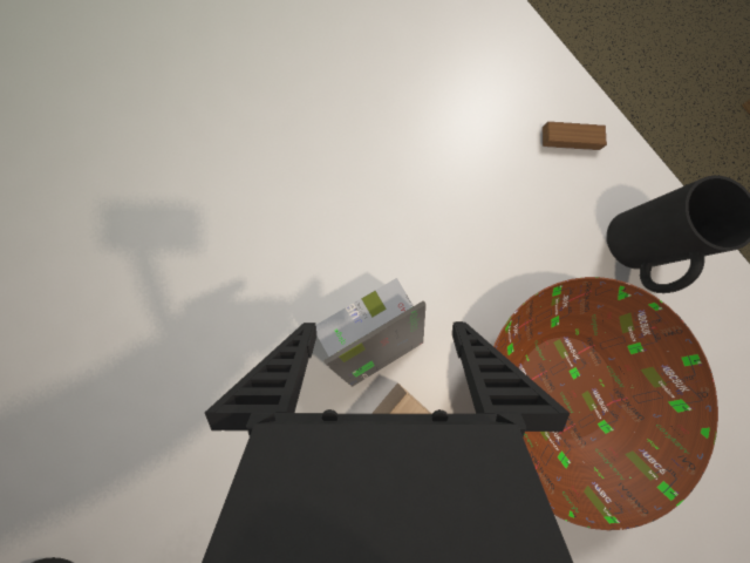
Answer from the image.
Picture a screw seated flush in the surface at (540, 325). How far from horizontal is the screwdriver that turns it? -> 49 degrees
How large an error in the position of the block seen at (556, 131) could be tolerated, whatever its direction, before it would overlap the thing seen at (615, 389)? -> 177 mm
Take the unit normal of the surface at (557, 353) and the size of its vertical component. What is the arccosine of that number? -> 0 degrees
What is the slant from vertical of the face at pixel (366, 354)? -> 20 degrees
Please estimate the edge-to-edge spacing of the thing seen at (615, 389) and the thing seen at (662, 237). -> 16 mm
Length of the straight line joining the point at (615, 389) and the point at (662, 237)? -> 168 mm
